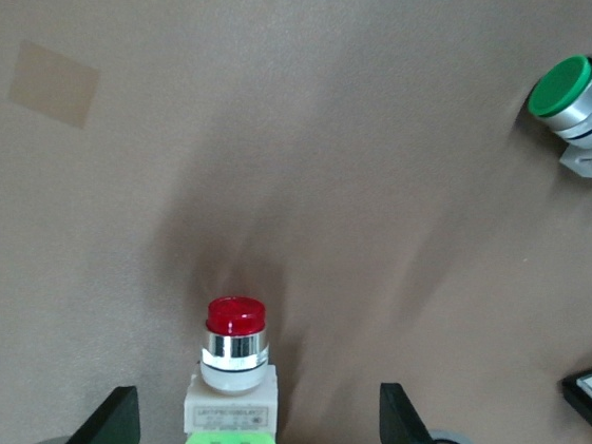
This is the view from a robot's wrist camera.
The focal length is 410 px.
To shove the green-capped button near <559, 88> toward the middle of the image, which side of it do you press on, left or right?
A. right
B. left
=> A
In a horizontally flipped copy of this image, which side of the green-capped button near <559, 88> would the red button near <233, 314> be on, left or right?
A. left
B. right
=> B
